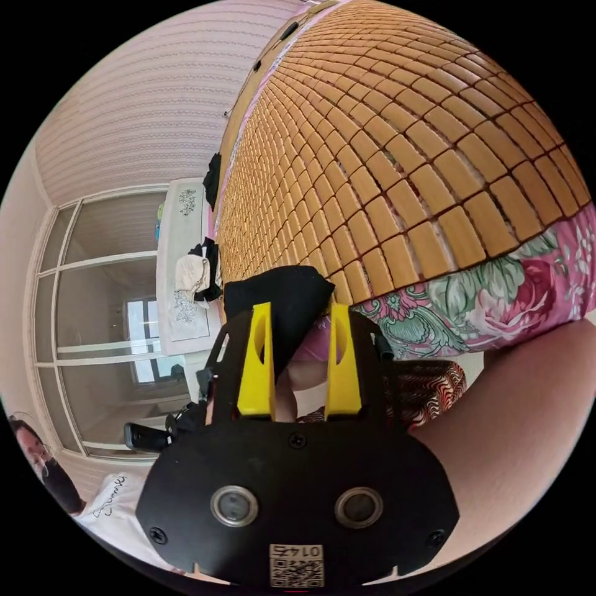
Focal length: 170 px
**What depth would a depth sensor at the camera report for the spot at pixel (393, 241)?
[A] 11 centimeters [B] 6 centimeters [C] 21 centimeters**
A

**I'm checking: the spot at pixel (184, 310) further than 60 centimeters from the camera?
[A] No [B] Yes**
B

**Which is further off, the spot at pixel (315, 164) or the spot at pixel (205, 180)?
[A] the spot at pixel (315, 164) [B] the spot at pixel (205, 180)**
B

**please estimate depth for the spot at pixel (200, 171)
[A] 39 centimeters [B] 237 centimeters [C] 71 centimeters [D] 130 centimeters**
D

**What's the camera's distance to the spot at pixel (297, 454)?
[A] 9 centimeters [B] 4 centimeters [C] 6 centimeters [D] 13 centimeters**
B

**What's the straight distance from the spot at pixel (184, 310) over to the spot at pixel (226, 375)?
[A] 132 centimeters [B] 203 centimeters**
A

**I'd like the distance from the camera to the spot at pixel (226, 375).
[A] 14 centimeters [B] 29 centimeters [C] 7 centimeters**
C

